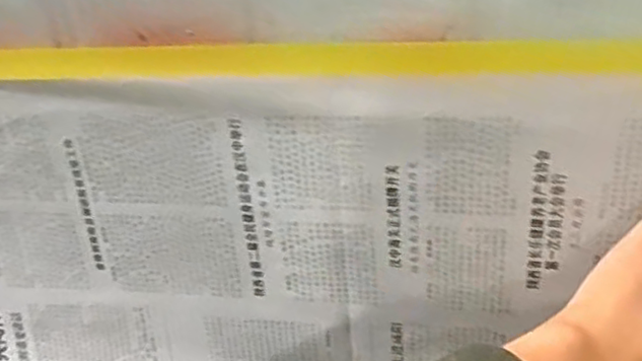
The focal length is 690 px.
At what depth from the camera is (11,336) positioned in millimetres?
416

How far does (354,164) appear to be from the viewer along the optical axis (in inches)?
13.05

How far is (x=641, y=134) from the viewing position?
29.1cm

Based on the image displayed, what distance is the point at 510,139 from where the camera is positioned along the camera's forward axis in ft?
1.011

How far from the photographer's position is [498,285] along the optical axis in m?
0.338

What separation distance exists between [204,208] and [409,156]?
0.114 meters

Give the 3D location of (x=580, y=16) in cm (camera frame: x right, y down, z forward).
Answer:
(10.5, -6.5, 27.9)

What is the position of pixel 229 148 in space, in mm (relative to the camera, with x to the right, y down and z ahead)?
(-44, -14, 344)

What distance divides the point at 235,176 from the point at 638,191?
0.191 metres

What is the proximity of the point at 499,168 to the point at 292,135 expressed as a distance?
9.9 cm

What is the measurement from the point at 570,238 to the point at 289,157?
14.0 cm

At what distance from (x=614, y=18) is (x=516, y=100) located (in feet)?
0.163

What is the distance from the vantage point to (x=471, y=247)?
1.094 feet

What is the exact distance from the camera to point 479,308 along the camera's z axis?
346 mm

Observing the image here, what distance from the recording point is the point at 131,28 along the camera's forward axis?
0.331 meters

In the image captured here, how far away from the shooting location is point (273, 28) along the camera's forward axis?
1.028ft

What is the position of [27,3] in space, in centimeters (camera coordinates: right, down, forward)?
(-13.5, -8.0, 33.7)

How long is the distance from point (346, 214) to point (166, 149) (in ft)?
0.315
